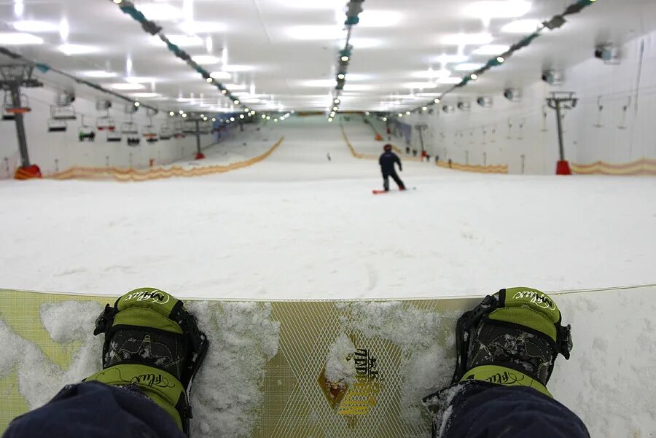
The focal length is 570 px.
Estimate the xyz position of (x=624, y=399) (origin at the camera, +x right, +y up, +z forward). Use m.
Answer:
(1.15, -0.70, 2.21)

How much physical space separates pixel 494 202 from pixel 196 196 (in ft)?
17.0

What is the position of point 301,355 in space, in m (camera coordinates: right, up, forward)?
(-0.11, -0.54, 2.25)

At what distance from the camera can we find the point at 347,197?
9938 mm

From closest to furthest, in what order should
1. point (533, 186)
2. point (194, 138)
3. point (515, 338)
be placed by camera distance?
point (515, 338), point (533, 186), point (194, 138)

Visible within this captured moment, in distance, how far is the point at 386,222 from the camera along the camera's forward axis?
6746mm

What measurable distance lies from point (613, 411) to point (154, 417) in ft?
5.59

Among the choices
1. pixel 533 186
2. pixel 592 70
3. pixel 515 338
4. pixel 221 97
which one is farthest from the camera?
pixel 221 97

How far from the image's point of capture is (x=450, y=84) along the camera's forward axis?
24.6m

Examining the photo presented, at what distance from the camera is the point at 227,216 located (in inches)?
285

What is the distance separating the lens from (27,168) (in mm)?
19906

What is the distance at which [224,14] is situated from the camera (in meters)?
12.5

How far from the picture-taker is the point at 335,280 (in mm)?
4184

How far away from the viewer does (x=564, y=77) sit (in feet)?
67.4

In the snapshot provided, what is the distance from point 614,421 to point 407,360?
822mm

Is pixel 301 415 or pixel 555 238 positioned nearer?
pixel 301 415

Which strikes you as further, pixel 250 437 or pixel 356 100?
pixel 356 100

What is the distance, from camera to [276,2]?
11.6 metres

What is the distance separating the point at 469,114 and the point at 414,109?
7.55 m

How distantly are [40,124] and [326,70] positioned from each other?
1296cm

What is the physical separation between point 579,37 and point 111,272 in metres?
14.6

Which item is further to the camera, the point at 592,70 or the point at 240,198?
the point at 592,70

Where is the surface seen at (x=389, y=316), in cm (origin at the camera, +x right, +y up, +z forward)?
(24, -38, 224)
